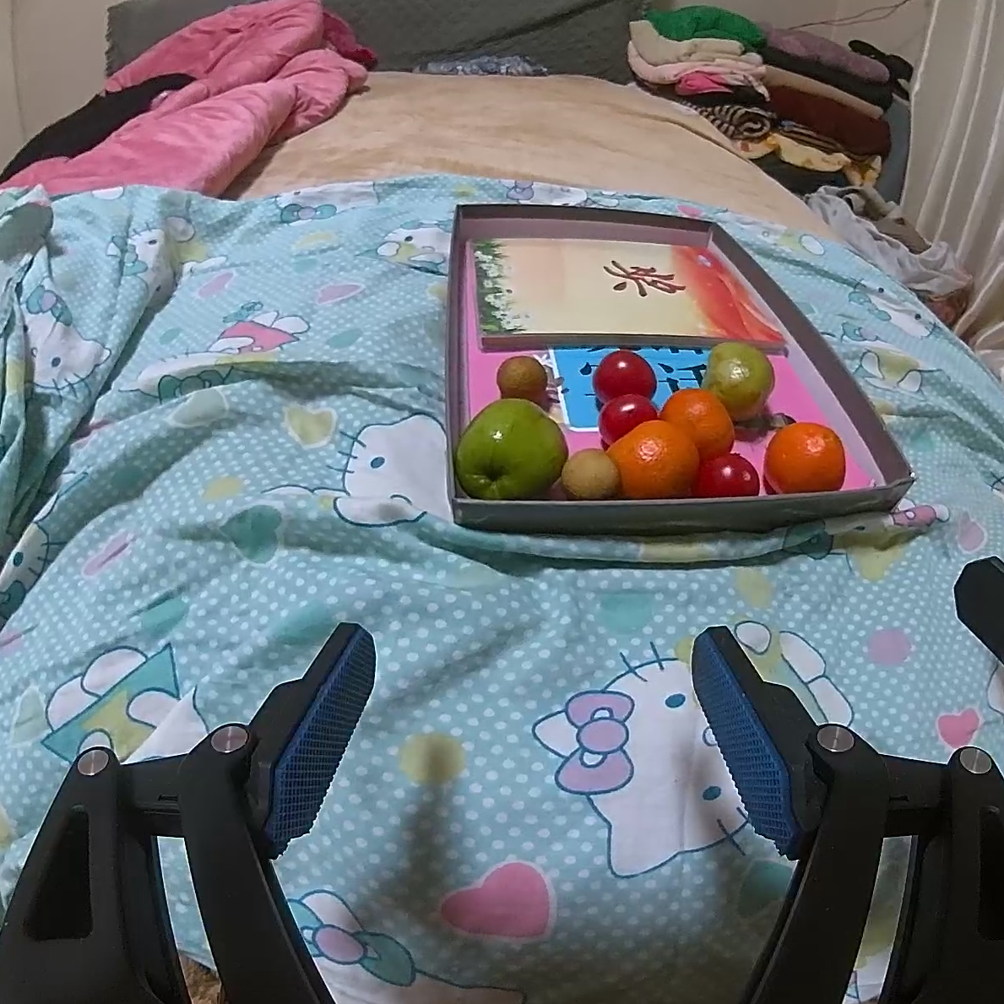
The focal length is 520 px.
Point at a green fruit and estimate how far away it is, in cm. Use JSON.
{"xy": [513, 448], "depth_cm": 18.7}
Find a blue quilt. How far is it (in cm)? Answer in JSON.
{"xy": [185, 407], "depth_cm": 21.9}
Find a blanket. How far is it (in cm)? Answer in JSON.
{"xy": [222, 125], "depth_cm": 45.0}
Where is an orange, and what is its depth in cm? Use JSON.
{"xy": [659, 460], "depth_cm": 20.0}
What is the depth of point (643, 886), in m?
0.133
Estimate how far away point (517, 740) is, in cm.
16.2
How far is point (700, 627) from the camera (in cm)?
19.7
